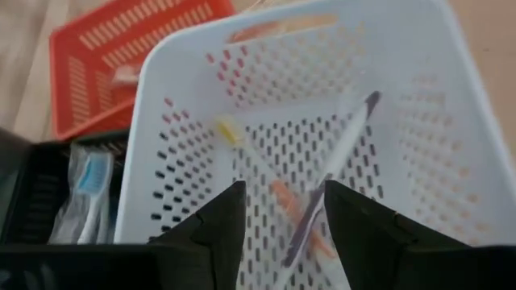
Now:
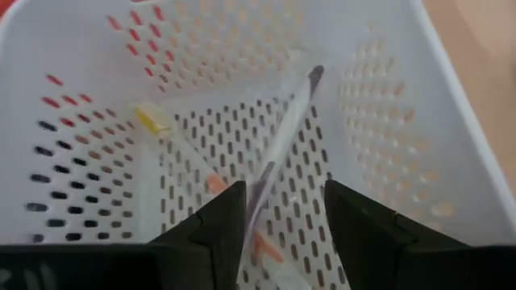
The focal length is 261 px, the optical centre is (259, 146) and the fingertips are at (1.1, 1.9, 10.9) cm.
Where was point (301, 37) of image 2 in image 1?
[361, 67]
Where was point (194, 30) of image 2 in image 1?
[271, 62]
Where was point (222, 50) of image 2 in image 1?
[291, 76]
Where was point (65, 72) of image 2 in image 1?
[176, 95]
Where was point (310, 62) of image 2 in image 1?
[367, 89]
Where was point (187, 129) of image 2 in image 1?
[256, 139]
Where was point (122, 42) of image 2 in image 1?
[213, 71]
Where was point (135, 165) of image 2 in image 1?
[213, 166]
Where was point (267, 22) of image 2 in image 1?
[332, 56]
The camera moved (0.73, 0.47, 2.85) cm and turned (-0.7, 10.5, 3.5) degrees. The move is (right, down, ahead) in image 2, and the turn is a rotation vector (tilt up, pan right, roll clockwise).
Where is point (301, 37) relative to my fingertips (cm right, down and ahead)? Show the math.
In image 1: (361, 67)
Lens distortion: small
Without the rotation = (361, 67) rotated by (0.7, -10.5, -3.5) degrees = (305, 63)
Disparity in y = 63 - 37 = 26 px
Pixels from centre = 63 - 146 = -83 px
Depth = (focal length * move down - pixels from centre * move ahead) / disparity = (261 * 0.47 - (-83) * 2.85) / 26 = (122.67 - (-236.55)) / 26 = 359.22 / 26 = 13.8 cm
Right of the camera = (x - centre x) * depth / focal length = (301 - 259) * 13.8 / 261 = 2.2 cm
Down from the camera = (y - centre y) * depth / focal length = (37 - 146) * 13.8 / 261 = -5.8 cm
Offset = (right, down, depth) - fingertips = (2.2, -5.8, 13.8) - (1.1, 1.9, 10.9) = (1.1, -7.7, 2.9) cm
Between the fingers? no
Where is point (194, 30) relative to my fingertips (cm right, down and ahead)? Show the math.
In image 1: (271, 62)
Lens distortion: small, but the parallax is too slight for a reliable depth
Depth by eye ≈ 12.9 cm
Right of the camera = (x - centre x) * depth / focal length = (194 - 259) * 12.9 / 261 = -3.2 cm
Down from the camera = (y - centre y) * depth / focal length = (30 - 146) * 12.9 / 261 = -5.7 cm
Offset = (right, down, depth) - fingertips = (-3.2, -5.7, 12.9) - (1.1, 1.9, 10.9) = (-4.3, -7.6, 2.0) cm
Between the fingers? no
